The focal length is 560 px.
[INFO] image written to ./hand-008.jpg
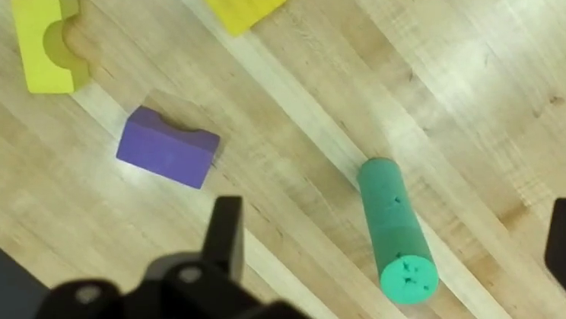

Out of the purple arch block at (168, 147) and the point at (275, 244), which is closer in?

purple arch block at (168, 147)

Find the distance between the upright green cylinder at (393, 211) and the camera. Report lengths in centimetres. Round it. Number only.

41

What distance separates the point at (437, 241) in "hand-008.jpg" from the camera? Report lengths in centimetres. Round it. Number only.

53

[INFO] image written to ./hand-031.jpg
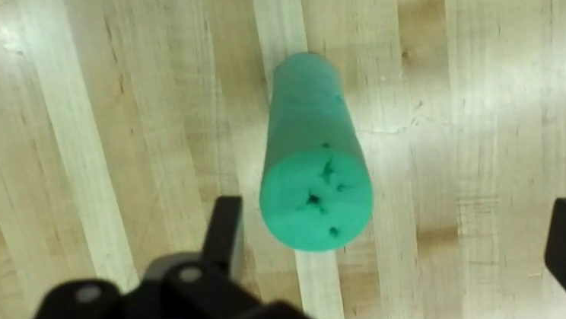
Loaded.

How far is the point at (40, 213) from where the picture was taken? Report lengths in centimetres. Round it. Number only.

36

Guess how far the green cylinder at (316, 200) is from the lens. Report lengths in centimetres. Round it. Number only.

19

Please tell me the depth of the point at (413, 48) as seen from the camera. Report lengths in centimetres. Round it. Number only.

32

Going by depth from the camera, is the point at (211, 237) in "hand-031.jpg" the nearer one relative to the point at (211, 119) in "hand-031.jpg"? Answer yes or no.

Yes.

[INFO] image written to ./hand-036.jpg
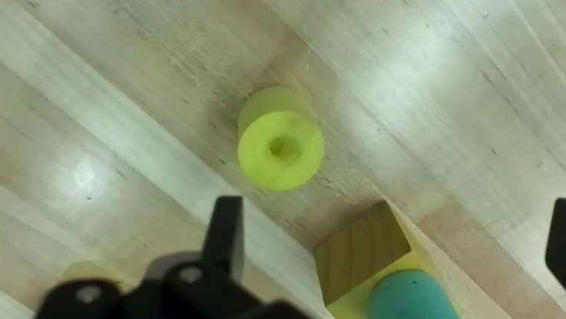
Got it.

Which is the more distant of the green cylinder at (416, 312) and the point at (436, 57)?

point at (436, 57)

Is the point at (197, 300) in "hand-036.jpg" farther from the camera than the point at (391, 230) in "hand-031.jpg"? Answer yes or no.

No.

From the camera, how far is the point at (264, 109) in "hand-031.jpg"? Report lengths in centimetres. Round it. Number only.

34

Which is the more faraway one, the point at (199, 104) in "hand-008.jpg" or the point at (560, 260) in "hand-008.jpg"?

point at (199, 104) in "hand-008.jpg"

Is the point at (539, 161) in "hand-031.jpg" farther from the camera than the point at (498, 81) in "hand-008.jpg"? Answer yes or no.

No.

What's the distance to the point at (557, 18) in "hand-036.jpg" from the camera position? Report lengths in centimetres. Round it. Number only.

27

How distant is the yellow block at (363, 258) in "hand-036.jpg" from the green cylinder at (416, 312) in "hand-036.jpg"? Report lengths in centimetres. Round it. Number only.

4

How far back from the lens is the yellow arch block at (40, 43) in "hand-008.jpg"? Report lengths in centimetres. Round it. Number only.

43

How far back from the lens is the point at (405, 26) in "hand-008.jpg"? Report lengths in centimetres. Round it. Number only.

45

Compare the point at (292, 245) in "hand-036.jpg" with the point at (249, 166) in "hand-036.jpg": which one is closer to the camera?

point at (249, 166) in "hand-036.jpg"

